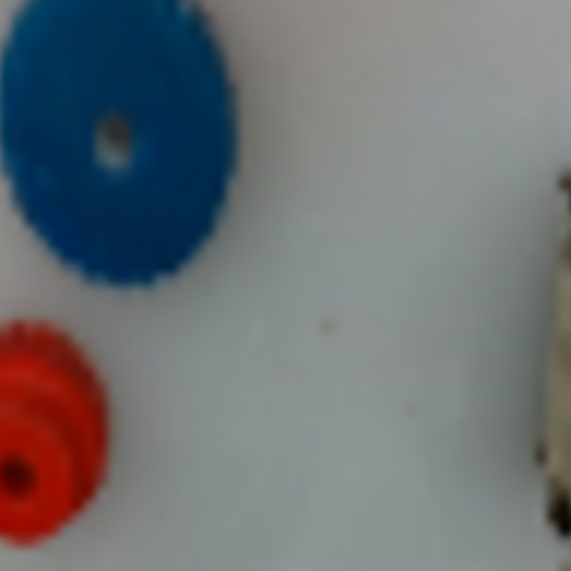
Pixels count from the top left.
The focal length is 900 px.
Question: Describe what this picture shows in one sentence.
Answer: A blue gear and a red gear lie on a pale grey surface, with a beige object partly visible at the right edge.

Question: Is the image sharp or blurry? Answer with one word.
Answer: Blurry

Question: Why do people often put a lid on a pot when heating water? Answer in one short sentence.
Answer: A lid keeps the heat in so the water boils faster.

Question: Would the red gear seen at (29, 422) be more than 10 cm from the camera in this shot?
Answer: Yes

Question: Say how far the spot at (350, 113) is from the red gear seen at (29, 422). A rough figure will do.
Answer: 17 cm

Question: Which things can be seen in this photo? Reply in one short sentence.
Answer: There is a blue gear, a red stepped gear and part of a beige object at the right edge.

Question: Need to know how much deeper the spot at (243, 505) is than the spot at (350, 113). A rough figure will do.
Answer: 5 cm

